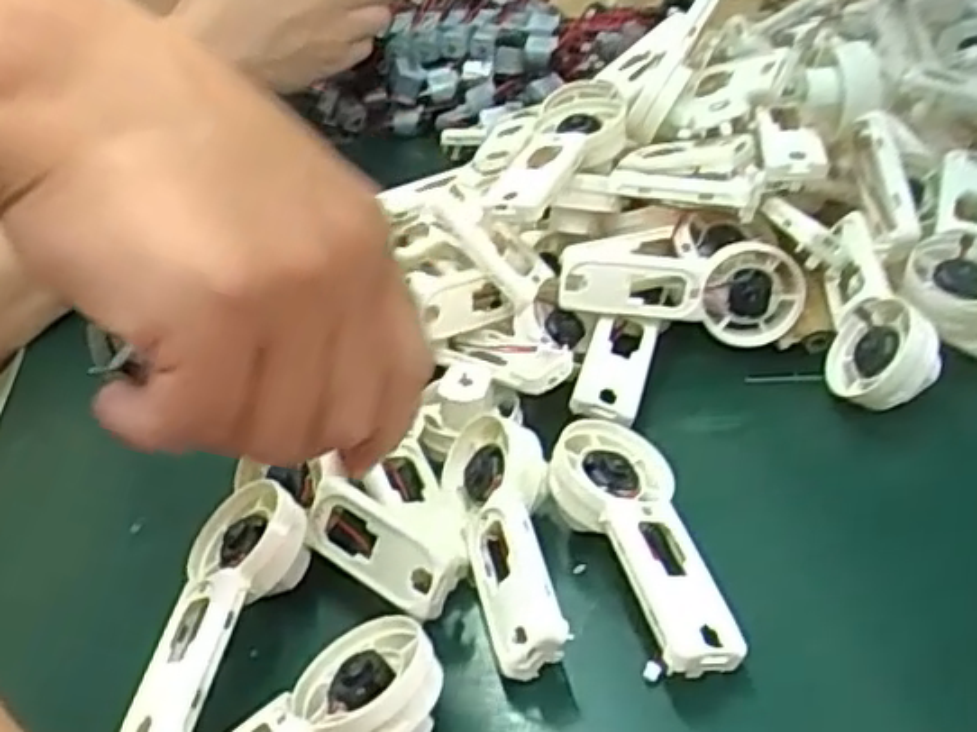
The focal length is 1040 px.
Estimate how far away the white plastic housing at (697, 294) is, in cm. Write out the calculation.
Endpoints: (558, 294), (806, 294)
Actual span ≈ 9.8 cm
Span in pixels = 806 - 558 = 248 px
Distance from the camera = focal length * actual span / span in pixels = 1040 * 9.8 / 248 = 41.1 cm
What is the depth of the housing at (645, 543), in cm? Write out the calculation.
Endpoints: (569, 422), (735, 669)
Actual span ≈ 9.2 cm
Span in pixels = sqrt((735 - 569)^2 + (669 - 422)^2) = 298 px
Distance from the camera = focal length * actual span / span in pixels = 1040 * 9.2 / 298 = 32.1 cm
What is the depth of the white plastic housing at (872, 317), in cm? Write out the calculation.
Endpoints: (860, 211), (860, 406)
Actual span ≈ 7.4 cm
Span in pixels = 406 - 211 = 195 px
Distance from the camera = focal length * actual span / span in pixels = 1040 * 7.4 / 195 = 39.5 cm
